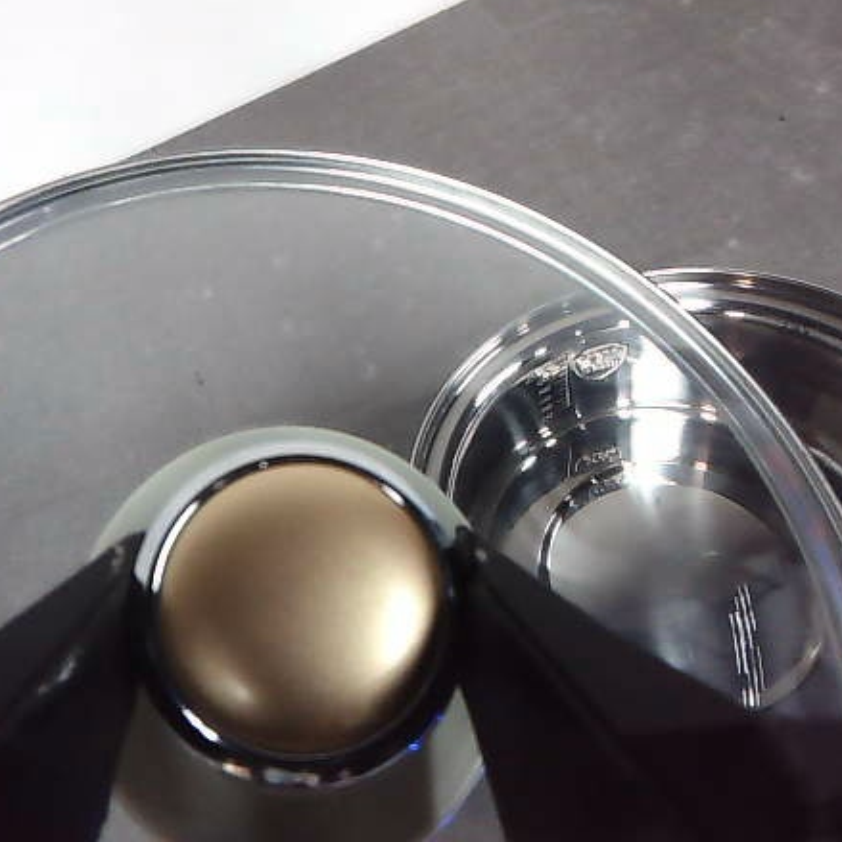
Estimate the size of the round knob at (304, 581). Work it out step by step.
Real size ≈ 3.6 cm
Edge pixels: (265, 750), (333, 462)
Size in pixels = √((333 - 265)² + (750 - 462)²) = 296 px
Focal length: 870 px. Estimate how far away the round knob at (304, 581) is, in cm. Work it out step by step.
Depth = focal length · real size / size in pixels = 870 · 3.6 / 296 = 10.6 cm
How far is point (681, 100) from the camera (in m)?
0.671
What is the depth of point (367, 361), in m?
0.619
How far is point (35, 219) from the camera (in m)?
0.168
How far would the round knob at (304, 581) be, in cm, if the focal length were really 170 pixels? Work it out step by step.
Depth = focal length · real size / size in pixels = 170 · 3.6 / 296 = 2.1 cm
